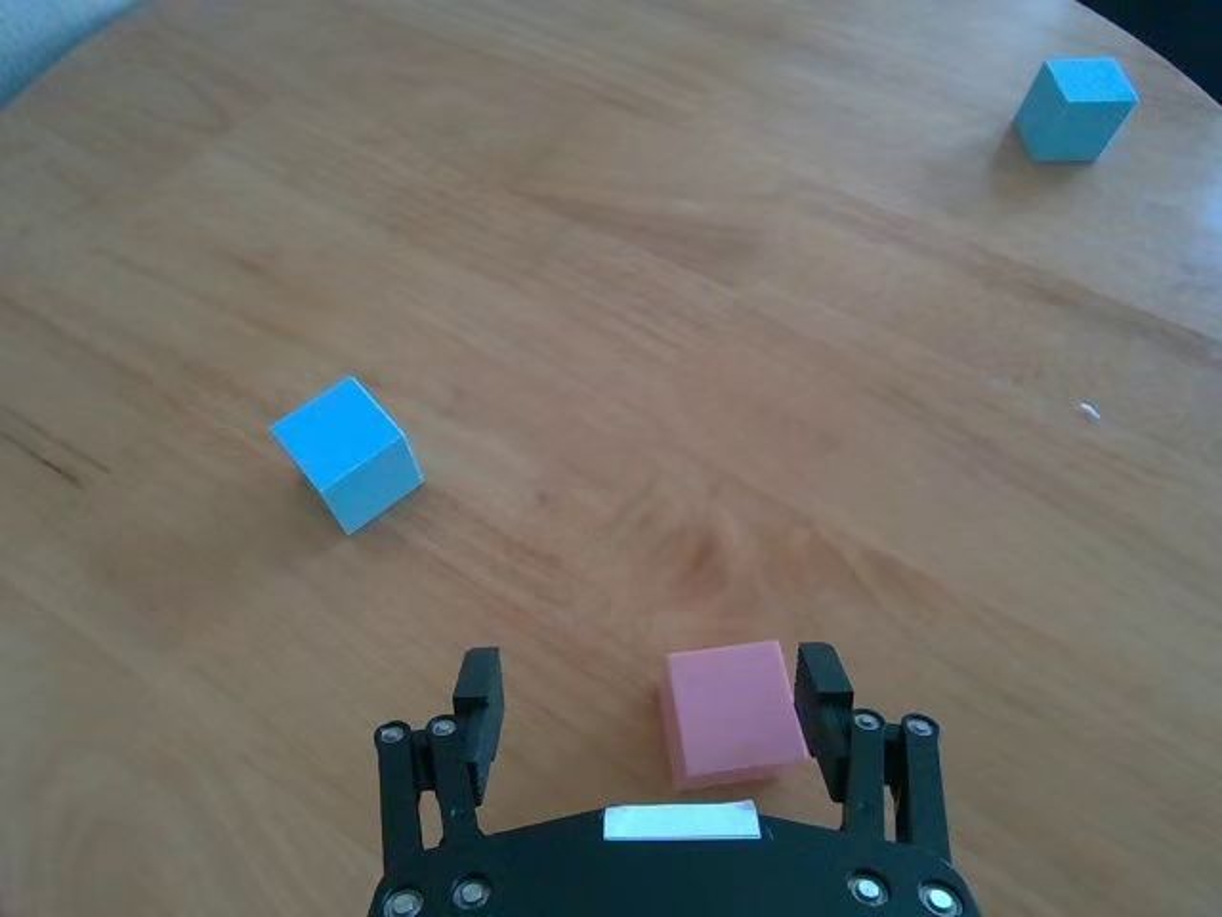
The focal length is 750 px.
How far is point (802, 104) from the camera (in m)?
0.354
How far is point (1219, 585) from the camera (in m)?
0.236
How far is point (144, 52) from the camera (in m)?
0.370
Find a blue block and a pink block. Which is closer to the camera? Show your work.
Blue block: at (346, 444), depth ≈ 22.3 cm
Pink block: at (728, 696), depth ≈ 18.7 cm
Compare the depths: 18.7 < 22.3
Closer to the camera: pink block
